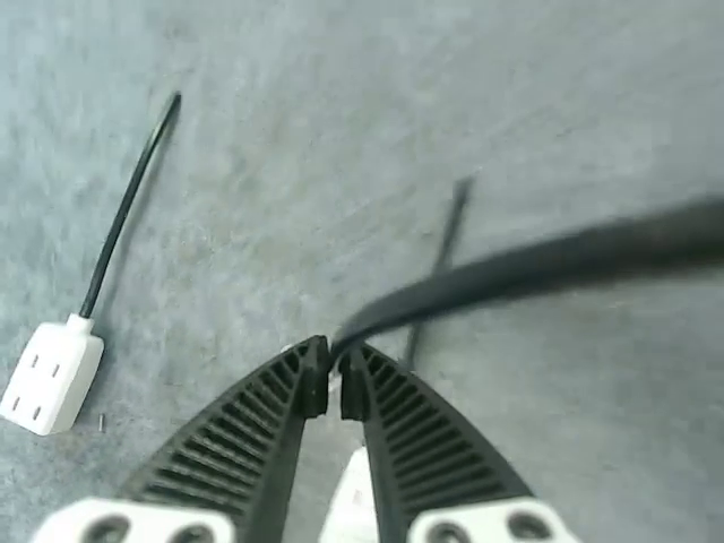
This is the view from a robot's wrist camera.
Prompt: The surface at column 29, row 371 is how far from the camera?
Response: 25.5cm

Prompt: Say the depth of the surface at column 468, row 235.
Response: 26.2cm

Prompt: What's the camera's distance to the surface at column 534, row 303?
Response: 25.1cm

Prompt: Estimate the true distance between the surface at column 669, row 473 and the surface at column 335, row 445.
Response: 15.3cm

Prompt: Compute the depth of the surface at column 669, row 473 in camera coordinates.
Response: 23.1cm

